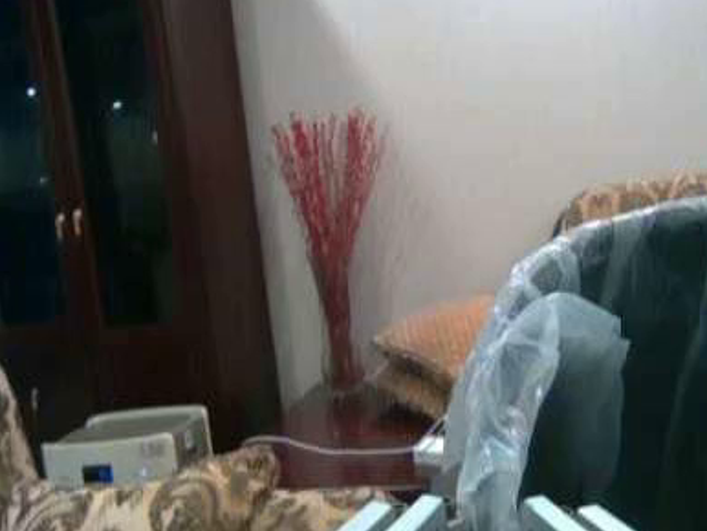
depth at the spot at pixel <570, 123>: 80.7 inches
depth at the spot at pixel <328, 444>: 69.9 inches
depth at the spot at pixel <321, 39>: 92.0 inches
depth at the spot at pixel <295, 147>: 83.7 inches
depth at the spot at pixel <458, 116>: 85.9 inches
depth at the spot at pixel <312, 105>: 93.4 inches
